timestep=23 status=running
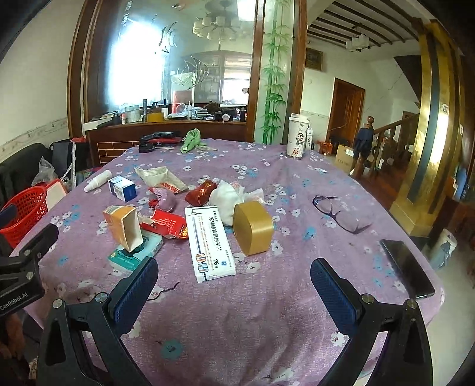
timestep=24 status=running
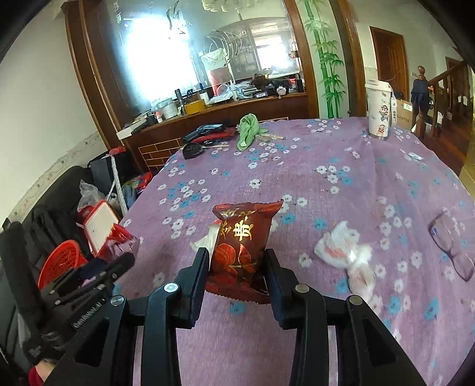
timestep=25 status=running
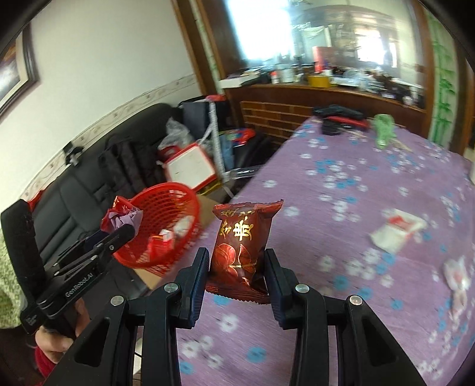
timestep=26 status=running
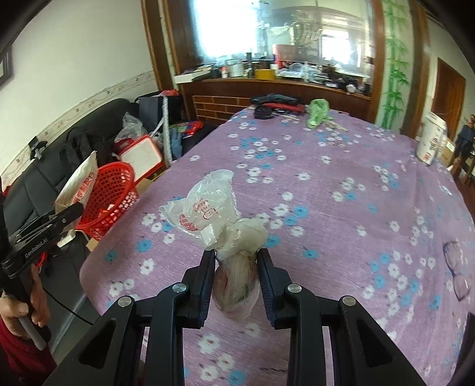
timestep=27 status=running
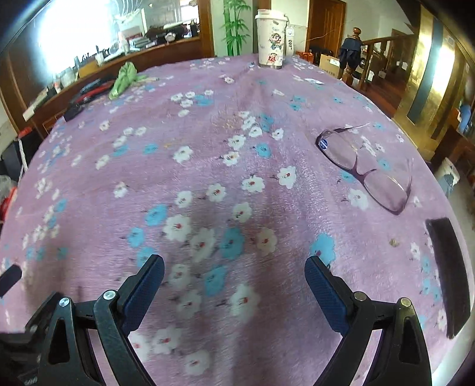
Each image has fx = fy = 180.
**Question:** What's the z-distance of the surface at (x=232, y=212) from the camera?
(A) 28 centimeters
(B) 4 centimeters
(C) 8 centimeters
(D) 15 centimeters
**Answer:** D

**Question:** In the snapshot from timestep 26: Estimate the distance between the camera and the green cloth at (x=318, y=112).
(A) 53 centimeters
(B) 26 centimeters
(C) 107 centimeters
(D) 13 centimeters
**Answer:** A

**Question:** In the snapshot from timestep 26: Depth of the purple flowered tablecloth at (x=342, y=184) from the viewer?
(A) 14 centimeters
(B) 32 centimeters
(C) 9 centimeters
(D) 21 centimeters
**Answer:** B

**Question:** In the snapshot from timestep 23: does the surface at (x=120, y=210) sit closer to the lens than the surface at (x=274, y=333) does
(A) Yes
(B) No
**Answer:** B

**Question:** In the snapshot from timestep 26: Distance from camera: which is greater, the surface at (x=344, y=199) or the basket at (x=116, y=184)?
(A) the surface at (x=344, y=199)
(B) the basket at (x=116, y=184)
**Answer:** B

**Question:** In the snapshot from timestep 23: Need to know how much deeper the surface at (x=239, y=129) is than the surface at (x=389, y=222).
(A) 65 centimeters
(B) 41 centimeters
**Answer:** A

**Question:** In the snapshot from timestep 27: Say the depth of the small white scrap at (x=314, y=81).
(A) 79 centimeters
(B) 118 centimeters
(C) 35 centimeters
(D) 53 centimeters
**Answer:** C

